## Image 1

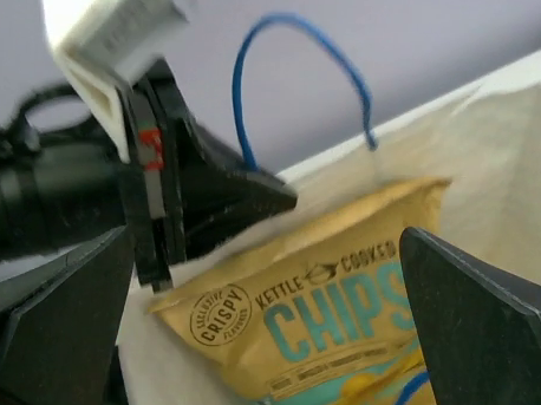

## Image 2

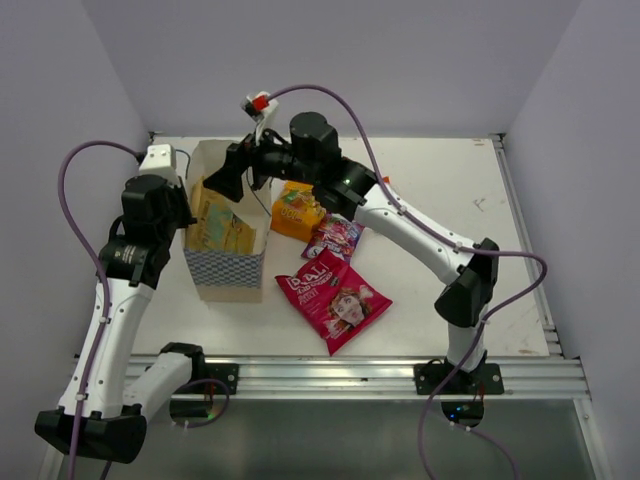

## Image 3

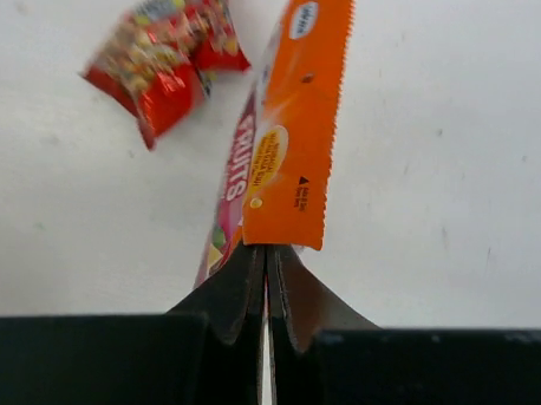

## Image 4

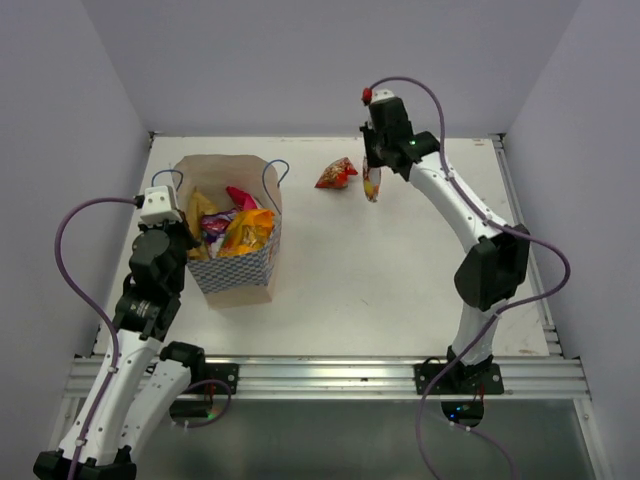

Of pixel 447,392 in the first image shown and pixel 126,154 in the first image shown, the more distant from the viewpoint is pixel 126,154 in the first image shown.
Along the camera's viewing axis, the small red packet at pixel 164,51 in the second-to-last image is 11in out.
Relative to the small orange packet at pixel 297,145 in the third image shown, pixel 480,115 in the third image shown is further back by 10in.
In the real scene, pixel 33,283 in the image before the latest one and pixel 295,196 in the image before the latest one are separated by 12in, point to point.
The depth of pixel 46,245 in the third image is 14in.
